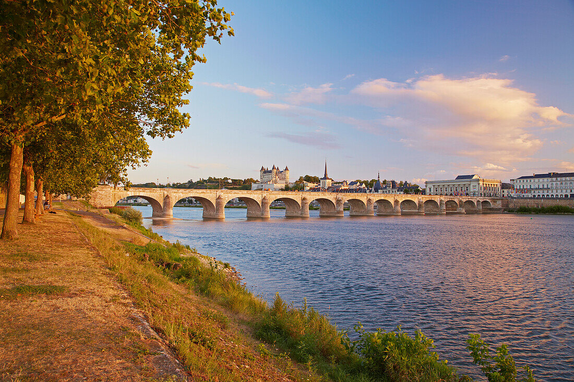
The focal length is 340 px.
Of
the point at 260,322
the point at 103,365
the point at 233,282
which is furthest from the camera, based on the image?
the point at 233,282

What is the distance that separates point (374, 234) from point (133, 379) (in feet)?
132

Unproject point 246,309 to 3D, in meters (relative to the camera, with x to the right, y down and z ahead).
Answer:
(-1.21, 3.55, 10.18)

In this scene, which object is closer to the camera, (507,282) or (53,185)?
(507,282)

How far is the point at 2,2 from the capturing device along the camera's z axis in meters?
5.73

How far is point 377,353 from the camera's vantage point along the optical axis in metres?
7.54

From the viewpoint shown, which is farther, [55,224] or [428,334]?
[55,224]

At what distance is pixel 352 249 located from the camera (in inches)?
1132

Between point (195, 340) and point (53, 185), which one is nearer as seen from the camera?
point (195, 340)

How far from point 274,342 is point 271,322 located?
960mm

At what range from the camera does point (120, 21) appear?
6.00m

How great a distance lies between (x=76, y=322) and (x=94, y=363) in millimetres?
1578

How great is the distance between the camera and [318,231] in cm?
4653

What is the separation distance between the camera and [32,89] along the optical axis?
26.2ft

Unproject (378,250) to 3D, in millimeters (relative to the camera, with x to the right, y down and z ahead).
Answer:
(7667, 5024, 28469)

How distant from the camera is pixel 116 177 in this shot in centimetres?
1994

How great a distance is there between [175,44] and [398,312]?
11.5m

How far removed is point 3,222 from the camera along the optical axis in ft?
40.0

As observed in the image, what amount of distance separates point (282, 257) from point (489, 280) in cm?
1285

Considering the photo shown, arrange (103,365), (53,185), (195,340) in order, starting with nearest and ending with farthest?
(103,365) < (195,340) < (53,185)

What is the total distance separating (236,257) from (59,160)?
39.8 ft

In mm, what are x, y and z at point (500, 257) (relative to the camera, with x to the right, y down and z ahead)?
(16446, 5100, 26172)

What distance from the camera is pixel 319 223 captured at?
61.1 m
